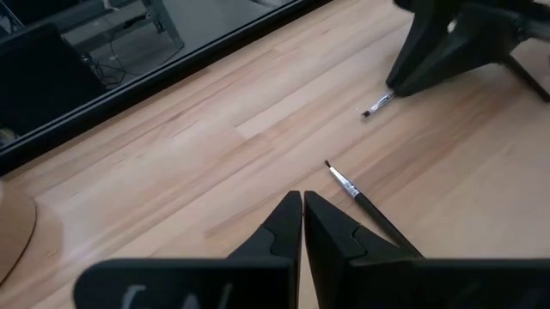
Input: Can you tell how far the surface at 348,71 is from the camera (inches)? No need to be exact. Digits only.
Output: 11
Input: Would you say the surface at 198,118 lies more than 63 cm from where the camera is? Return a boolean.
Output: False
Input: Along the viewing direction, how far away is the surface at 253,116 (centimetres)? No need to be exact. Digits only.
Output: 27
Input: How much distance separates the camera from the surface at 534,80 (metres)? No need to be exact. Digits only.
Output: 0.22
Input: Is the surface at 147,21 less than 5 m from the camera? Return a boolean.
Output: True
